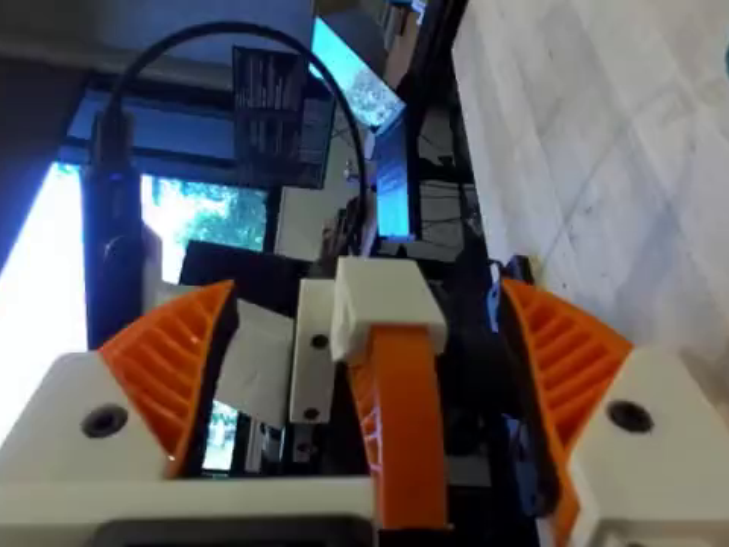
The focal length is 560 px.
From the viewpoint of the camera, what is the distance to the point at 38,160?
2843 mm

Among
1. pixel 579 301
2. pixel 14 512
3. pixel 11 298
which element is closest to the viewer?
pixel 14 512

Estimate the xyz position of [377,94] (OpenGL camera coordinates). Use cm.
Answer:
(2.5, 35.7, -110.6)

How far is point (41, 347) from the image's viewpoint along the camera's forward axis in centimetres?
241.4

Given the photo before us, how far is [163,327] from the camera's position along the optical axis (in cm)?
14.3

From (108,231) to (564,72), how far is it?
37.9 cm

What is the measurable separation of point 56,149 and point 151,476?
3303 mm

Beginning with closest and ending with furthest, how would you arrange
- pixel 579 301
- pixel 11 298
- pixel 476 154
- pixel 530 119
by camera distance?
pixel 579 301 < pixel 530 119 < pixel 476 154 < pixel 11 298

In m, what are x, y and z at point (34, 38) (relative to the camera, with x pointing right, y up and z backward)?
(-1.826, 1.299, -3.007)

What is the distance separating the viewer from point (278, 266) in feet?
1.07

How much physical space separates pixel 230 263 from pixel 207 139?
128.38 inches

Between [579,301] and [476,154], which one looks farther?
[476,154]

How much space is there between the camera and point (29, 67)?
122.77 inches

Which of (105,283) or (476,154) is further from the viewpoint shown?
(476,154)

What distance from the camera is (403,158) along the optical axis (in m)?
1.10

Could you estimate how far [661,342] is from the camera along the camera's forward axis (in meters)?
0.31

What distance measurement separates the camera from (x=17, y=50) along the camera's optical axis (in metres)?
3.01

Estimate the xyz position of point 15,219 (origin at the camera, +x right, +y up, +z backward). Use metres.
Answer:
(-1.681, 0.261, -2.636)

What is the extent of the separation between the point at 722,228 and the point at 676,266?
0.113ft

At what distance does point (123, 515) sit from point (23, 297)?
2846mm

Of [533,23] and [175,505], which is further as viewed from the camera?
[533,23]

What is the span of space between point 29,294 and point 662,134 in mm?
2781

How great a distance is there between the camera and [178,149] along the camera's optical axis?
10.763 feet
